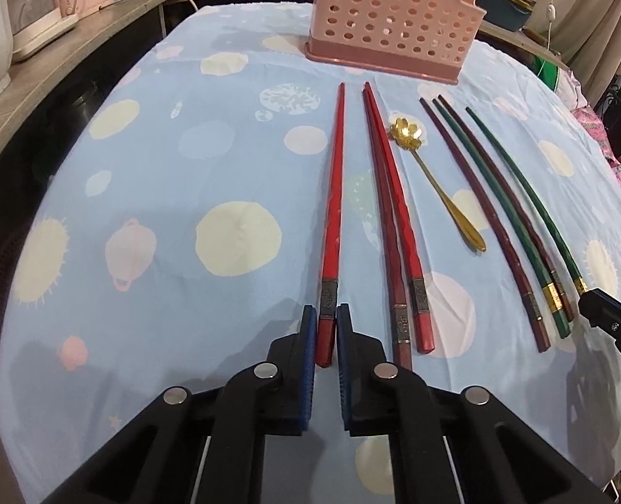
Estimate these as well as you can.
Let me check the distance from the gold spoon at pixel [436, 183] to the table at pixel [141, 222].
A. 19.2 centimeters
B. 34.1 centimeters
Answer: A
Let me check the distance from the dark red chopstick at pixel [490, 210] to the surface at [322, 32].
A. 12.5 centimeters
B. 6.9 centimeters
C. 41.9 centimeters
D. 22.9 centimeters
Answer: D
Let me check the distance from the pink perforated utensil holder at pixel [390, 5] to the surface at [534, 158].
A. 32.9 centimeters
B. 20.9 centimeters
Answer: B
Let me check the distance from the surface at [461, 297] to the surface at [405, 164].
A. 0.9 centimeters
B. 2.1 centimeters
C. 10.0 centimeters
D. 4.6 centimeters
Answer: C
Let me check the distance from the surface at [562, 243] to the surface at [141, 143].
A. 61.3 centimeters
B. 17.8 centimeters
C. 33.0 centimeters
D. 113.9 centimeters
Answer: C
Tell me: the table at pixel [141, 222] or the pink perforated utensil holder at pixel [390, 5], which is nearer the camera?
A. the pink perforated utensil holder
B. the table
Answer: B
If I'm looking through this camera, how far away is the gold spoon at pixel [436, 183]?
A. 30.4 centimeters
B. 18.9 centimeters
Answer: B
